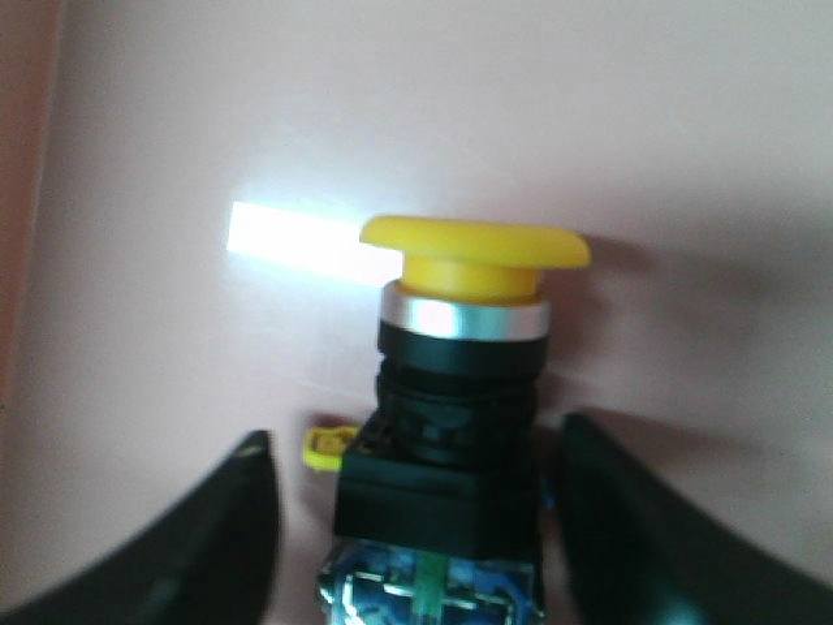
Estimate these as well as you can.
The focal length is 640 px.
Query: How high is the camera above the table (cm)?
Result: 13.4 cm
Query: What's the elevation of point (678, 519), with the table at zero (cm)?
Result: 5.3 cm
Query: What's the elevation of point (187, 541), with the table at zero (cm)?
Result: 6.1 cm
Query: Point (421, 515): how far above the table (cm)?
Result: 3.8 cm
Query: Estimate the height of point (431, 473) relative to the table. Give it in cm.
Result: 3.9 cm
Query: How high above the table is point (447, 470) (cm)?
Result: 3.9 cm
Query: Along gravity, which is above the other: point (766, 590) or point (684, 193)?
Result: Point (766, 590)
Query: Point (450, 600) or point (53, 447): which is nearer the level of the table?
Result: Point (53, 447)
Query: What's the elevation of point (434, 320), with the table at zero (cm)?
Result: 3.8 cm
